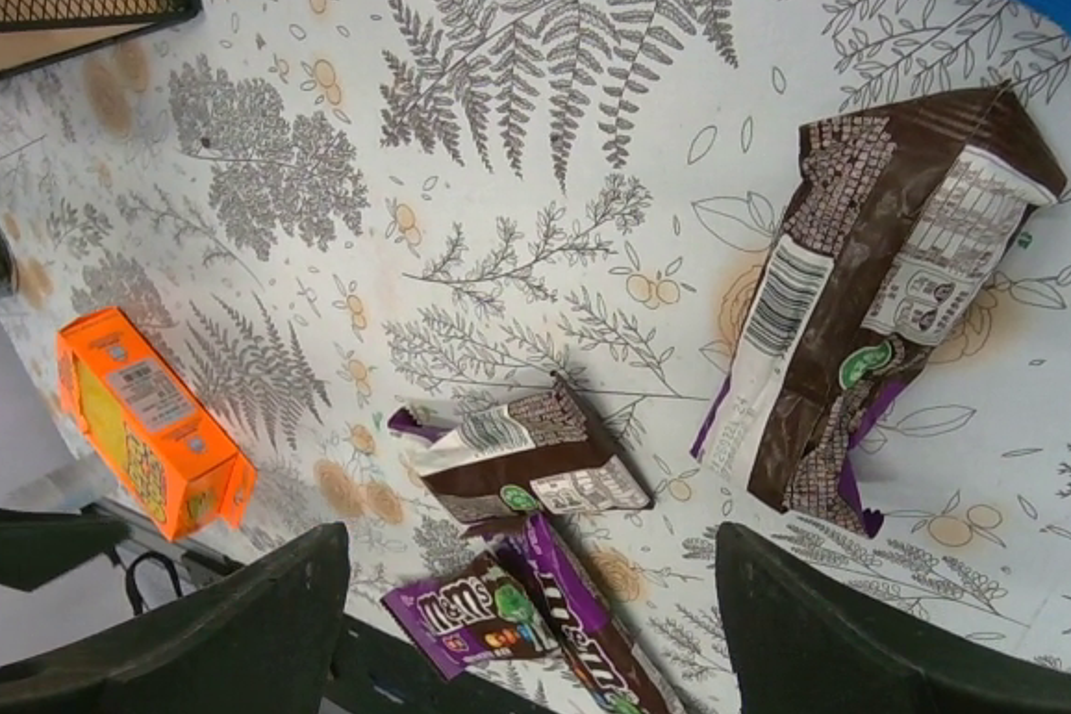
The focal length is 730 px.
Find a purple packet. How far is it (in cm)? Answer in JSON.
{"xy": [471, 616], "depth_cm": 36.4}
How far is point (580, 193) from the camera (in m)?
0.234
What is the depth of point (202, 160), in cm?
34.8
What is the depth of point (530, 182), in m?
0.243
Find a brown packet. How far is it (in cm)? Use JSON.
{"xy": [919, 190], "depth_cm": 15.7}
